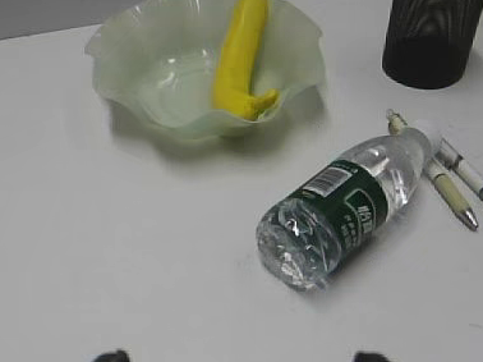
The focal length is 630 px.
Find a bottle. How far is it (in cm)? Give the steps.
Pixel: (321, 223)
Edge pixels: (323, 168), (380, 226)
Span in the image = √((380 − 323)² + (226 − 168)²) = 81 px
Physical span ≈ 5.6 cm
Depth = focal length × physical span / span in the image = 630 × 5.6 / 81 = 43.6 cm
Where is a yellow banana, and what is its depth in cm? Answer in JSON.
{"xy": [242, 44], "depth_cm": 57.2}
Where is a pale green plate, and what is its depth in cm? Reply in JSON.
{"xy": [153, 53], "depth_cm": 62.0}
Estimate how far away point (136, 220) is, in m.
0.49
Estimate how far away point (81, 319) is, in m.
0.43
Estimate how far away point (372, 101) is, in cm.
58.4
